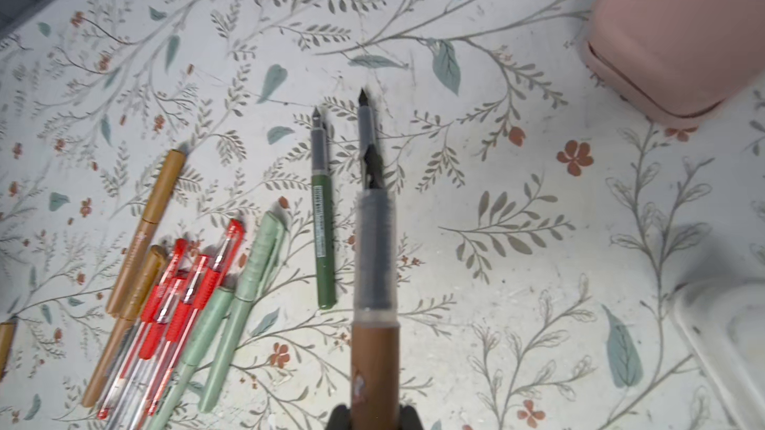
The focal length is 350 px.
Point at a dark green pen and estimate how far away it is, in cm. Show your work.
Pixel: (325, 222)
Edges: (317, 109), (328, 309)
Size in the image = √((328 - 317)² + (309 - 109)²) = 200 px
Actual size ≈ 12.2 cm
Depth = focal length × actual size / size in the image = 350 × 12.2 / 200 = 21.4 cm
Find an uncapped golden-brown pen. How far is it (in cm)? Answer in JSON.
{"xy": [374, 353], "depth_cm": 7.6}
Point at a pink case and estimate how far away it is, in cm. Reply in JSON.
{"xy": [710, 10], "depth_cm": 14.5}
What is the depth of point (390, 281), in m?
0.079
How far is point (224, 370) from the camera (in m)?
0.245
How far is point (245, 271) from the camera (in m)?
0.238
